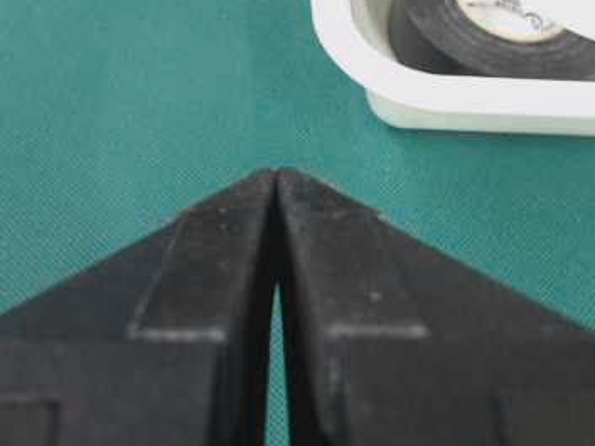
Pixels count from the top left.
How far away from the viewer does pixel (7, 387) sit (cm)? 7.6
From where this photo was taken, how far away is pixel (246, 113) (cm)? 32.1
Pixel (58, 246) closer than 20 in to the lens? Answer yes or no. Yes.
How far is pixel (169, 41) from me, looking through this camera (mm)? 335
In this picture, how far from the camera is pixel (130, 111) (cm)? 31.6
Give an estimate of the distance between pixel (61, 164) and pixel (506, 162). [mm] 128
